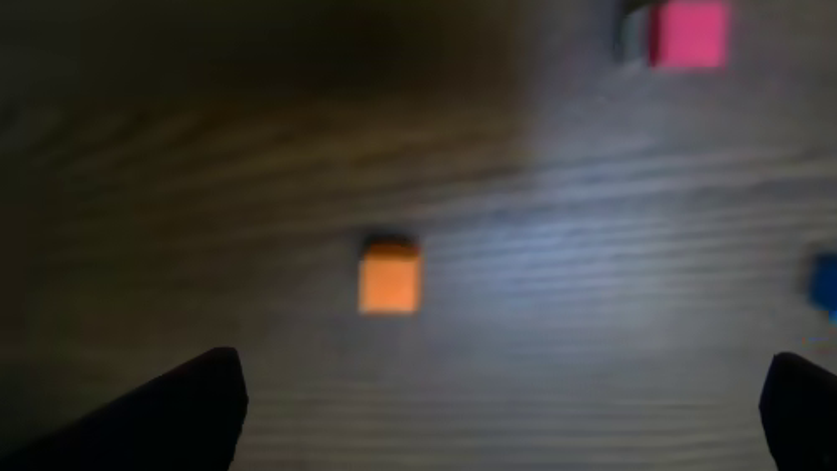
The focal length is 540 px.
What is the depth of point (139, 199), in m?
0.265
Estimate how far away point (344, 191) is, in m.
0.272
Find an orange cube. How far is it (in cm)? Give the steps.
Pixel: (391, 268)
Endpoints: (390, 243), (390, 313)
Apparent size = 313 - 243 = 70 px
True size: about 3.5 cm
Depth = focal length * true size / apparent size = 540 * 3.5 / 70 = 27.0 cm
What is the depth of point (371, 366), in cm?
28.7
